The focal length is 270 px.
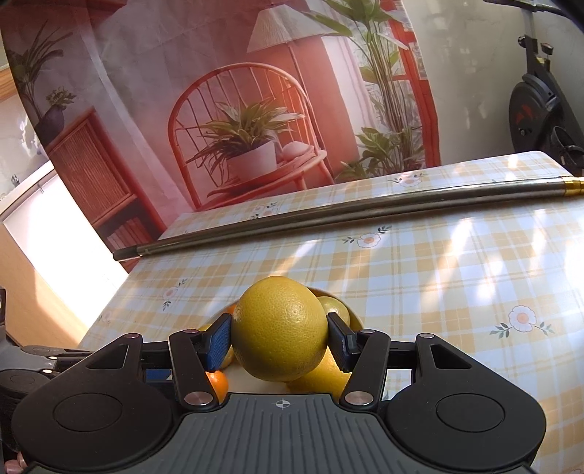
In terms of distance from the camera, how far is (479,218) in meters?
0.28

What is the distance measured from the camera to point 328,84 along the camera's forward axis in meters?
0.68

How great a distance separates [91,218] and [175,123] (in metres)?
0.37

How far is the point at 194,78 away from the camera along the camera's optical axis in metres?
0.57

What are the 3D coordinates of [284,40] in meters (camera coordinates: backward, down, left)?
(-0.576, -0.587, -0.015)

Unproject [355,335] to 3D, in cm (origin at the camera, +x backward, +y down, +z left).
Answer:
(-10.0, 3.1, -3.0)

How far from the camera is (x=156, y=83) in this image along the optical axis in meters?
0.55

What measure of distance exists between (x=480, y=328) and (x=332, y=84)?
755 millimetres

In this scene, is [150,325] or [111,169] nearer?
[150,325]

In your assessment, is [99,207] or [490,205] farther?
[99,207]

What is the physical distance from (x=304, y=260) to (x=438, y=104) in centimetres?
123.7

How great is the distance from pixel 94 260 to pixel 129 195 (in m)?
0.64

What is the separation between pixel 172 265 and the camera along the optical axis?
1.647 feet

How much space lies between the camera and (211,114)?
25.17 inches

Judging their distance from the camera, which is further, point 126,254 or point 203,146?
point 203,146

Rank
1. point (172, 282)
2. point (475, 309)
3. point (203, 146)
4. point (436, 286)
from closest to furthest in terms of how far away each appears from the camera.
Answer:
1. point (475, 309)
2. point (436, 286)
3. point (172, 282)
4. point (203, 146)

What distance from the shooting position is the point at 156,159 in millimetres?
660

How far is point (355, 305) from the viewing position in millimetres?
275

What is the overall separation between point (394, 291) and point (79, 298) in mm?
1316

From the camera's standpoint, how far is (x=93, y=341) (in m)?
0.40

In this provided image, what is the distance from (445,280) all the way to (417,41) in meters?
0.93

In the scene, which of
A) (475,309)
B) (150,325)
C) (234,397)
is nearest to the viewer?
(234,397)

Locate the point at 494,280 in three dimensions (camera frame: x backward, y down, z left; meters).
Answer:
(-0.215, 0.027, -0.221)
